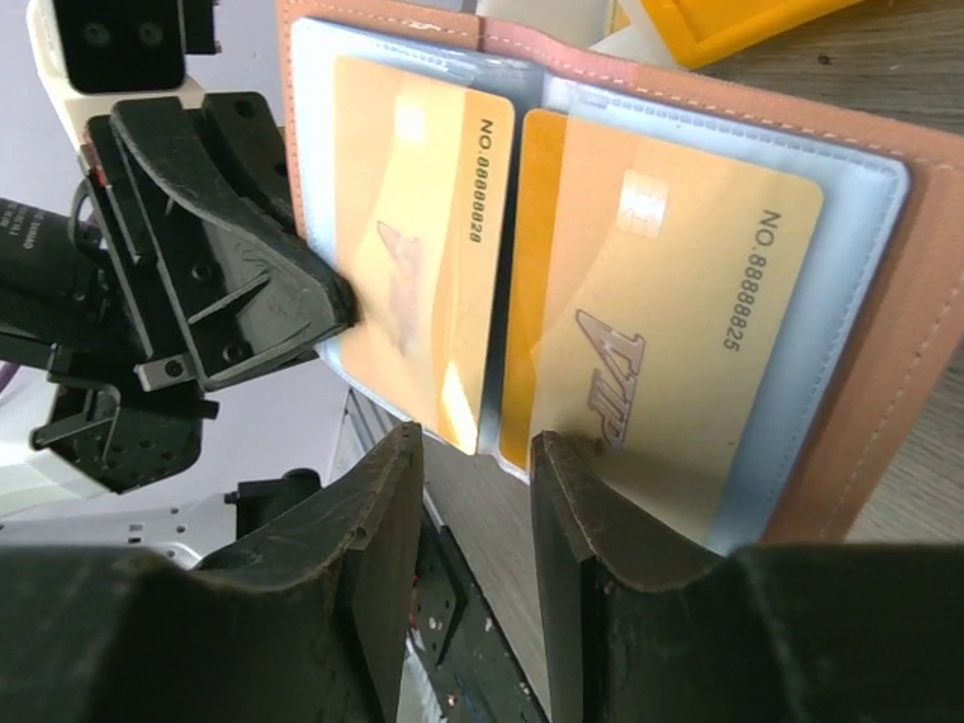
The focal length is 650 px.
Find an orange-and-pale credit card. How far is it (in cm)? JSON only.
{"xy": [665, 229], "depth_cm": 11.0}
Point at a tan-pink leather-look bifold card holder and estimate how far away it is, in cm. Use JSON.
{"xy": [753, 240], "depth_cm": 10.1}
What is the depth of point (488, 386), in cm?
15.1
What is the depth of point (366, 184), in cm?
15.3
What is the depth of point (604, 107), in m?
0.110
